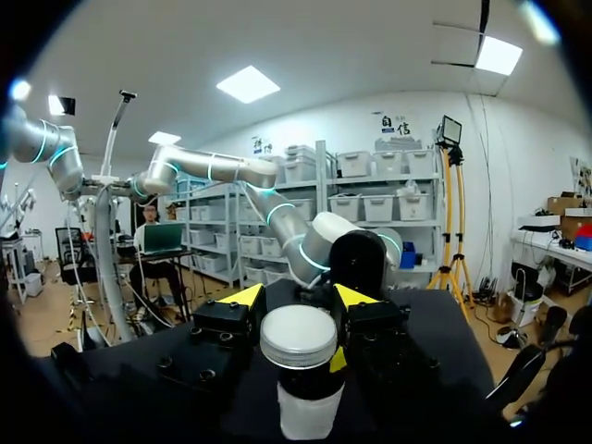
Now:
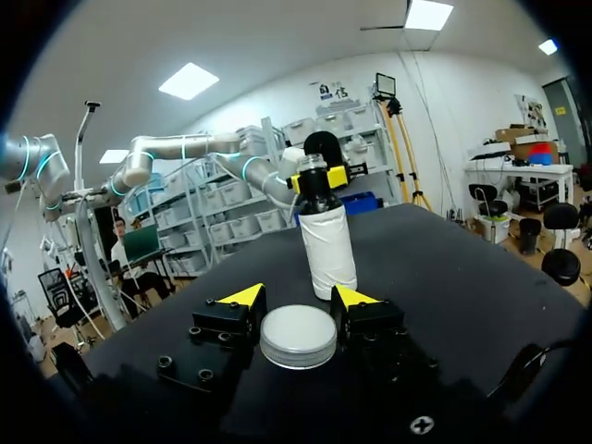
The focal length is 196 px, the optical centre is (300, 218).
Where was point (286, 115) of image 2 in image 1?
[343, 141]
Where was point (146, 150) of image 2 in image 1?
[170, 161]
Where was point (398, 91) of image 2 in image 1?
[462, 139]
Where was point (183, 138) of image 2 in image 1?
[212, 156]
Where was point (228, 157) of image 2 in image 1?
[259, 192]
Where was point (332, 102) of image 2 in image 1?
[393, 137]
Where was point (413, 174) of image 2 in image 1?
[459, 235]
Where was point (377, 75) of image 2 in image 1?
[444, 118]
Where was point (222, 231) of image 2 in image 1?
[251, 244]
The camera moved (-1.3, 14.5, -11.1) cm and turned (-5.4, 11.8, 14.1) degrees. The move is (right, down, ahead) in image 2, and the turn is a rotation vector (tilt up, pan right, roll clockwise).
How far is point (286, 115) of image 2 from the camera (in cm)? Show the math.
In image 1: (343, 141)
Lens distortion: too large to triangulate
Estimated depth ≈ 238.9 cm
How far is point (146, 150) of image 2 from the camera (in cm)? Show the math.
In image 1: (170, 161)
Lens distortion: too large to triangulate
Estimated depth ≈ 54.5 cm
